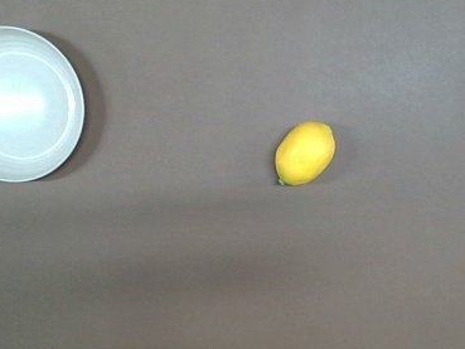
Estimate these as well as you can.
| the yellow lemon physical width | 7.3cm. |
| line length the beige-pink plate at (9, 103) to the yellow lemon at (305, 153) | 40.1cm. |
